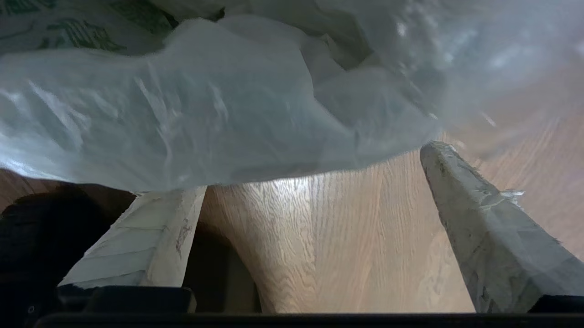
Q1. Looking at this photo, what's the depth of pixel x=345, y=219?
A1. By my estimate, pixel x=345, y=219 is 56.0 cm from the camera.

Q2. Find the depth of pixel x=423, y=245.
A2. From where the picture was taken, pixel x=423, y=245 is about 64.2 cm away.

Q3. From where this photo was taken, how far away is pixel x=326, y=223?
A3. Measured from the camera, pixel x=326, y=223 is 55.9 cm away.

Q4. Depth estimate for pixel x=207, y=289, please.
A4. The distance between the lens and pixel x=207, y=289 is 42.5 cm.

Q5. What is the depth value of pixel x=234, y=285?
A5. From the viewpoint of this photo, pixel x=234, y=285 is 48.3 cm away.

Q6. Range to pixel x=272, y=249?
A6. Along the camera's viewing axis, pixel x=272, y=249 is 59.0 cm out.

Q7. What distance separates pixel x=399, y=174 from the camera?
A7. In camera coordinates, pixel x=399, y=174 has a depth of 50.7 cm.

